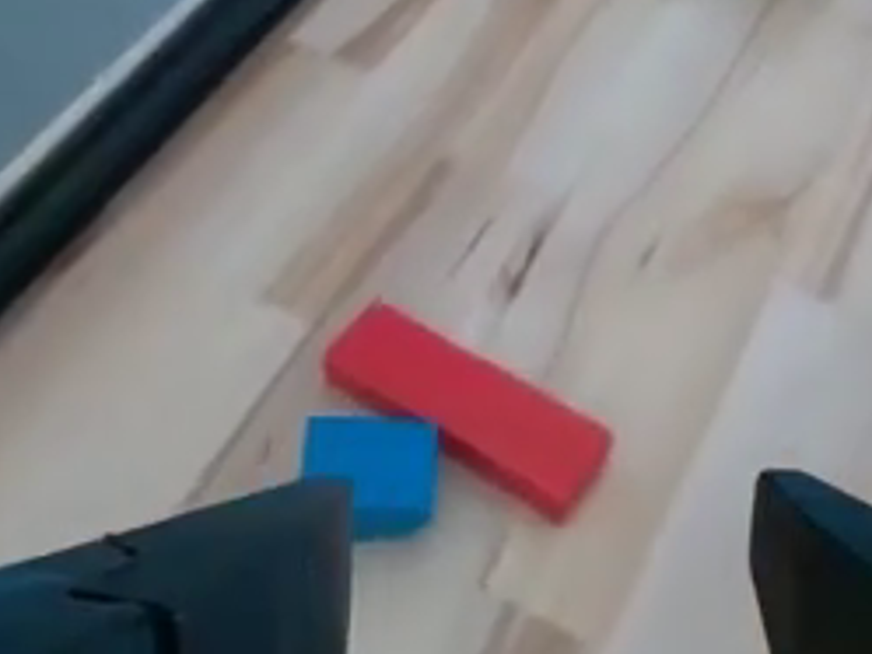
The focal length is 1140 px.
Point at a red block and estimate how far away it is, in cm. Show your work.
Location: (534, 445)
Endpoints: (345, 329), (589, 479)
Apparent span = √((589 - 345)² + (479 - 329)²) = 286 px
Actual span ≈ 9.1 cm
Depth = focal length × actual span / apparent span = 1140 × 9.1 / 286 = 36.3 cm
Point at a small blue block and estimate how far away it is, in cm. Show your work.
Location: (404, 459)
Endpoints: (369, 417), (369, 536)
Apparent span = 536 - 417 = 119 px
Actual span ≈ 3.5 cm
Depth = focal length × actual span / apparent span = 1140 × 3.5 / 119 = 33.5 cm
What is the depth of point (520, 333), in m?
0.384
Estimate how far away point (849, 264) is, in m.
0.401
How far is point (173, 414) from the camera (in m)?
0.364
